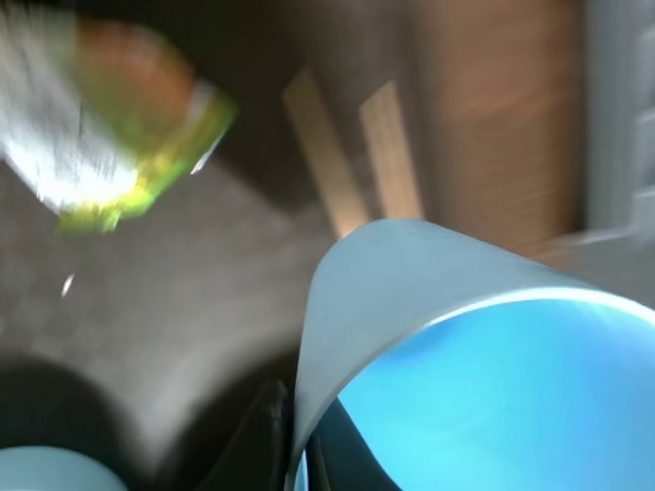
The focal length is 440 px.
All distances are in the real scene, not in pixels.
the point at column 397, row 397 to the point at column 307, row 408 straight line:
69 mm
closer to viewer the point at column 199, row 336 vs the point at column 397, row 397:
The point at column 397, row 397
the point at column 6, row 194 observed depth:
166 mm
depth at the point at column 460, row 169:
253 mm
